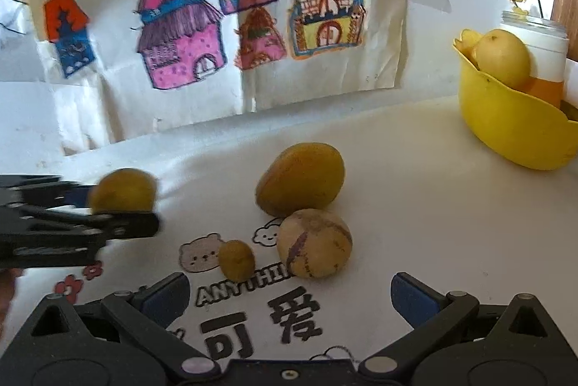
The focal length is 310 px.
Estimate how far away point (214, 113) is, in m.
0.290
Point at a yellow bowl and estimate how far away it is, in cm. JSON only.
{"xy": [526, 130], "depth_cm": 23.2}
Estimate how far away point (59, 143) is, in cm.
25.8
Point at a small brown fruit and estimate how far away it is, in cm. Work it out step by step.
Pixel: (236, 256)
Opposite edges: (231, 241), (242, 281)
Size in pixels = √((242 − 231)² + (281 − 241)²) = 41 px
Physical size ≈ 2.9 cm
Distance from the camera = focal length × physical size ÷ size in pixels = 310 × 2.9 ÷ 41 = 21.9 cm
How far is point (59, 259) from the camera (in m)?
0.129
